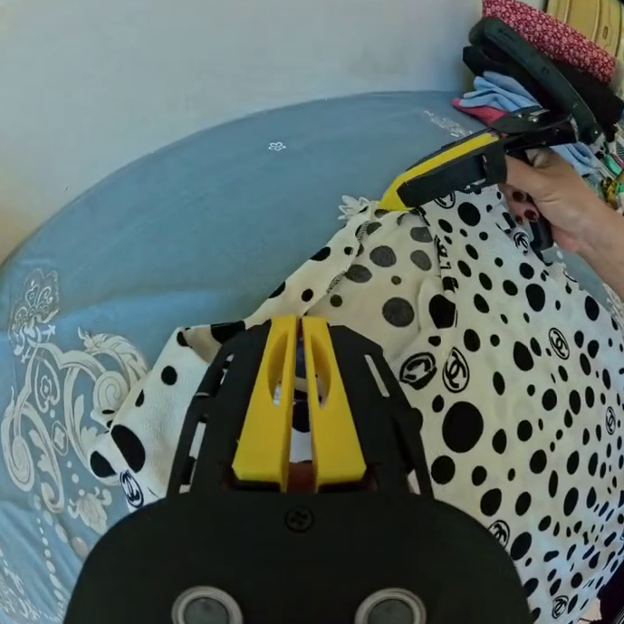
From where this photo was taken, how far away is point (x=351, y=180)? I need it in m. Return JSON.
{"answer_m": 0.286}
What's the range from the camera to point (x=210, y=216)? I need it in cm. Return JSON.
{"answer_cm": 25.1}
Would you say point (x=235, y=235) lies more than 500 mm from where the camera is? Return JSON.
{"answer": false}
